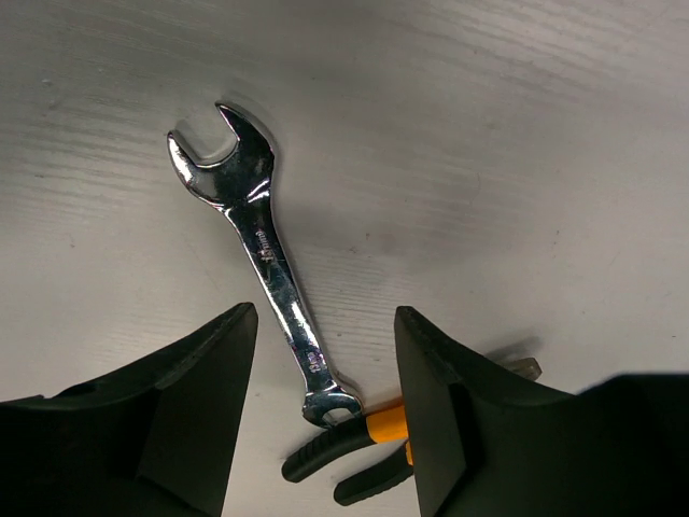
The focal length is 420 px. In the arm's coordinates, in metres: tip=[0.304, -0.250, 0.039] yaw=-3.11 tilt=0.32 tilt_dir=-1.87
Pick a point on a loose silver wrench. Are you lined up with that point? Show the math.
Loose silver wrench: at (264, 253)
Going straight down, the gripper lands at: (321, 285)
Gap right in the picture ≈ -0.020 m
Gap up in the picture ≈ 0.017 m
Picture right, in the arm's axes = (cos(yaw), sin(yaw)) = (cos(-3.11), sin(-3.11)) = (-1.000, -0.032)
Picture up, in the arm's axes = (-sin(yaw), cos(yaw)) = (0.032, -1.000)
Move = gap right × picture right + gap up × picture up = -0.020 × (-1.000, -0.032) + 0.017 × (0.032, -1.000) = (0.021, -0.016) m
Target = tip + move = (0.304, -0.250) + (0.021, -0.016) = (0.325, -0.266) m
Length of the move = √(0.021² + (-0.016)²) = 0.026 m
Lined up (within 0.02 m)? 0.026 ≥ 0.02, so no
